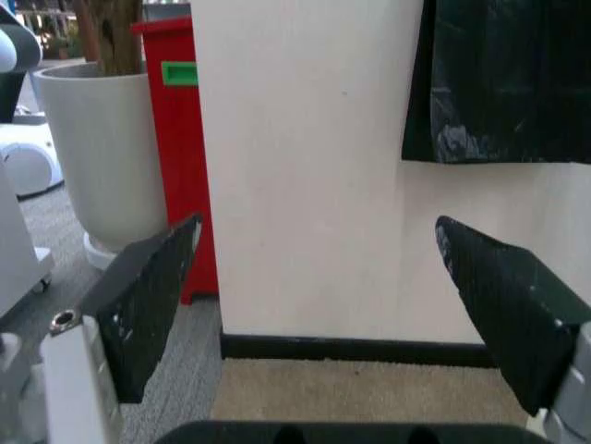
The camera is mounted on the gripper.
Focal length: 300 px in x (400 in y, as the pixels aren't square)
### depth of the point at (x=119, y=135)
781mm

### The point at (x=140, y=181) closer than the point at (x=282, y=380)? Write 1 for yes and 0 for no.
0

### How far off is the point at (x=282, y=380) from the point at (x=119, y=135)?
634mm

